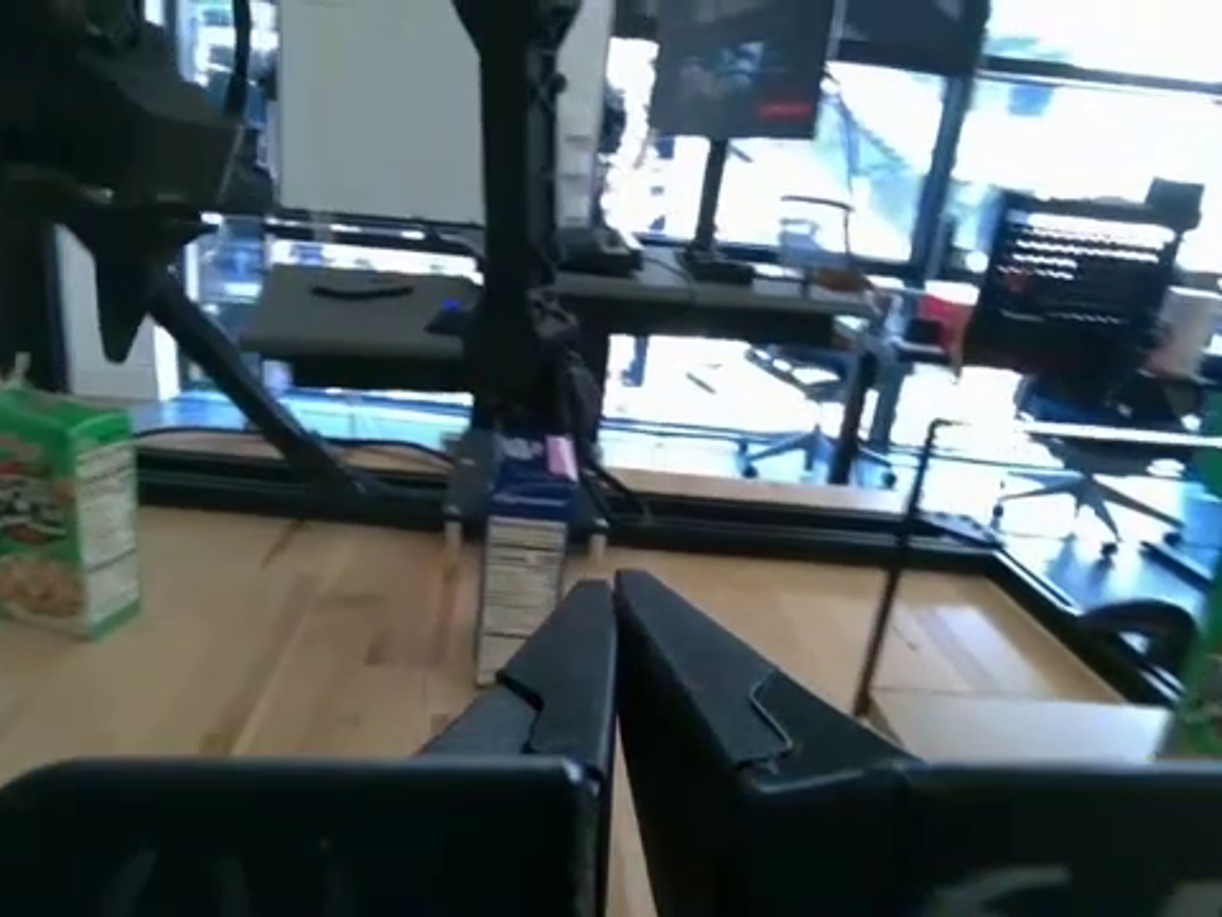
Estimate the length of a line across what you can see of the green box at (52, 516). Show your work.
Actual size ≈ 12.7 cm
Endpoints: (44, 393), (61, 629)
Size in pixels = sqrt((61 - 44)^2 + (629 - 393)^2) = 237 px
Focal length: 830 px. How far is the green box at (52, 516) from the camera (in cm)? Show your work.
Distance = focal length * actual size / size in pixels = 830 * 12.7 / 237 = 44.5 cm
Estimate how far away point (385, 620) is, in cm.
49.7
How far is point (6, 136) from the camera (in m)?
0.311
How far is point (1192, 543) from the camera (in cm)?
313.8
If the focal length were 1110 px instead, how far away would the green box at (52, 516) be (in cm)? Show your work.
Distance = focal length * actual size / size in pixels = 1110 * 12.7 / 237 = 59.5 cm
